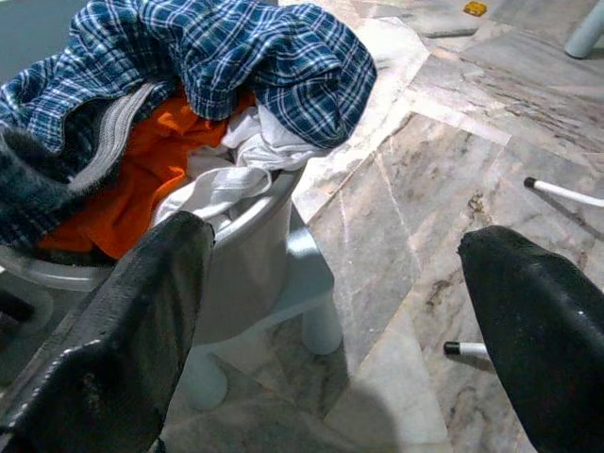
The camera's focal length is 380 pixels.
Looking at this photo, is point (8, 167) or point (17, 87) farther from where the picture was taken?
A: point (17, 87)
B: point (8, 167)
A

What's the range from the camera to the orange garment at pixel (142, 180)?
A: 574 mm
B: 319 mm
B

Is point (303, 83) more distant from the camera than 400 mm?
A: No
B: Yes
A

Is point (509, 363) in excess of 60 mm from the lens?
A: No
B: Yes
B

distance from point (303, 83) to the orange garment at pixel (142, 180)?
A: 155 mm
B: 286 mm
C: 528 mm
A

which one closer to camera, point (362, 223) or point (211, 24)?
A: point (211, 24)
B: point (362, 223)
A

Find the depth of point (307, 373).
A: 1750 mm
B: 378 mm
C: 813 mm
C

